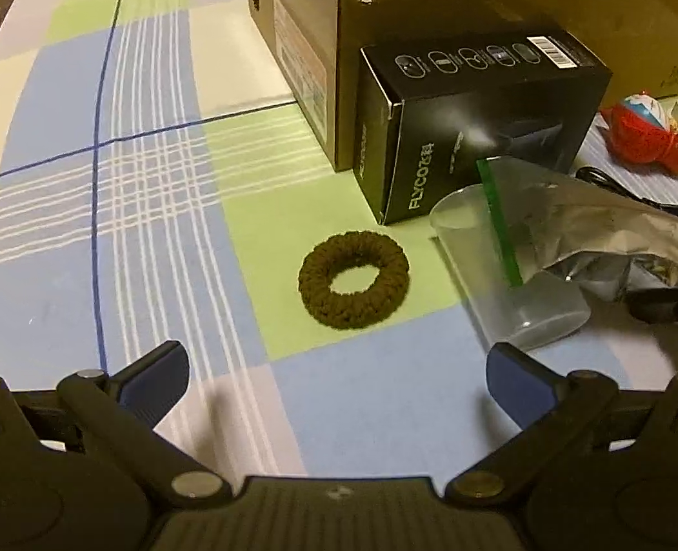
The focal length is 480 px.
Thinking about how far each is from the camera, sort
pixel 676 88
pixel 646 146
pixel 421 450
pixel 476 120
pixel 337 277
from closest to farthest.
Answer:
pixel 421 450 < pixel 476 120 < pixel 337 277 < pixel 646 146 < pixel 676 88

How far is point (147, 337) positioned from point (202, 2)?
1.084 feet

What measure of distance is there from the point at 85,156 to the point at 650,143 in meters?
0.355

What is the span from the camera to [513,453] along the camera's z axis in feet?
0.227

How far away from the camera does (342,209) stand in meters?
0.245

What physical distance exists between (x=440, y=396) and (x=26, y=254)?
0.221 m

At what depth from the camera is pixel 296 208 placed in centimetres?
24.5

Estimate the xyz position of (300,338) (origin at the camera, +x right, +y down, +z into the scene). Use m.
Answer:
(-0.016, 0.027, 0.204)

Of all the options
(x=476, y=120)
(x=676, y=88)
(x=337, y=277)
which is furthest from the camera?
(x=676, y=88)

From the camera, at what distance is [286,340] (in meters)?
0.203

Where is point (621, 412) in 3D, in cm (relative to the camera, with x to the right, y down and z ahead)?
(5.5, 2.8, 8.1)

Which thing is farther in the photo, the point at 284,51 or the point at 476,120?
the point at 284,51

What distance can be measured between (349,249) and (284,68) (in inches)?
6.00

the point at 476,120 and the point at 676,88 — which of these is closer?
the point at 476,120

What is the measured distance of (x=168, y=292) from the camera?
0.705ft

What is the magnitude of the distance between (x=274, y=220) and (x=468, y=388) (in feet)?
0.405

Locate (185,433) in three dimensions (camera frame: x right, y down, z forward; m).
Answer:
(-0.060, 0.063, 0.178)

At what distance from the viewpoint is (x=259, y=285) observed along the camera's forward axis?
8.62 inches

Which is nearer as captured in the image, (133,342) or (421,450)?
(421,450)

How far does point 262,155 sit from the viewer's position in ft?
0.876

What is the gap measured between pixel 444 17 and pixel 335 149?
89mm

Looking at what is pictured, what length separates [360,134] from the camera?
0.229 metres

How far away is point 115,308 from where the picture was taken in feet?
0.684
